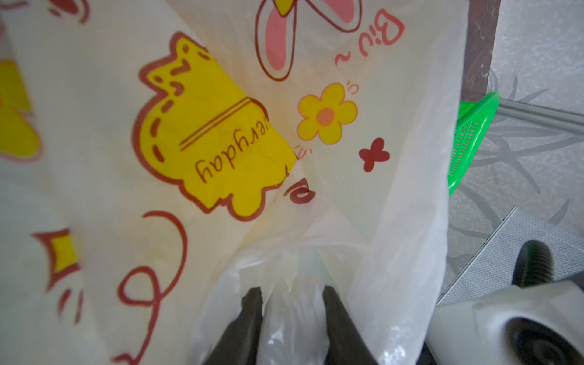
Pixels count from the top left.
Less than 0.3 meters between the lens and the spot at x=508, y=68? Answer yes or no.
No
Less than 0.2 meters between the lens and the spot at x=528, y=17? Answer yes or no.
No
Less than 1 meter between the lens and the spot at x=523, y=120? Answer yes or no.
Yes
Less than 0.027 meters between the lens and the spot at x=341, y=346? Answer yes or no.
No
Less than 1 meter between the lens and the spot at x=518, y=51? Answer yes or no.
Yes
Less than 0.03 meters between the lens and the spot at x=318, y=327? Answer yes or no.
No
